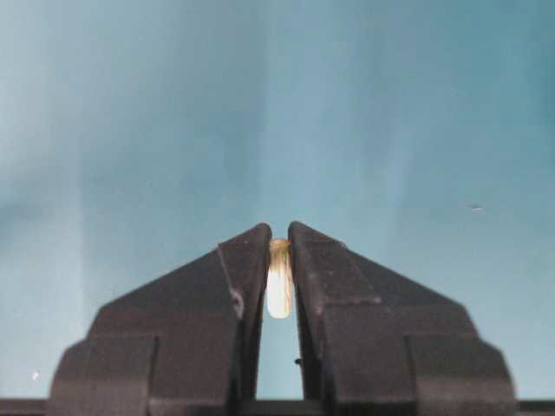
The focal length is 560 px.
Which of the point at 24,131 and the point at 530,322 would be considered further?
the point at 530,322

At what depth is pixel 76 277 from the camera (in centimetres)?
21.5

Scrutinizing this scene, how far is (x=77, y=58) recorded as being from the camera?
0.632 feet

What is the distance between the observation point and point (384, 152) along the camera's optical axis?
0.670ft

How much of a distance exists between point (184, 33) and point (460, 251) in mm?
129

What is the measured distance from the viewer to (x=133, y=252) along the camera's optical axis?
0.213 m

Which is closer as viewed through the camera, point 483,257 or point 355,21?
point 355,21

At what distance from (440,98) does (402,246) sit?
0.056 meters

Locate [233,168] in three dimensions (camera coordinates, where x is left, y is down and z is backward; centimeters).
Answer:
(1.5, -1.7, -20.5)

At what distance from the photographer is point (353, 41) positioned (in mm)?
193

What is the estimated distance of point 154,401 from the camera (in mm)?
79

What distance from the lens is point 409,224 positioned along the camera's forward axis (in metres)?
0.212

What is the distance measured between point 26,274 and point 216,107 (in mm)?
97

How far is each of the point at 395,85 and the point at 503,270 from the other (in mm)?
84

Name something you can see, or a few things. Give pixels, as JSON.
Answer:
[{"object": "rod", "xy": [279, 281]}]

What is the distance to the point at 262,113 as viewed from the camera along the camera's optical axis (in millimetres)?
199

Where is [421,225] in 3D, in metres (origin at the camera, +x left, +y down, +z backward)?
(-0.056, 0.004, -0.212)
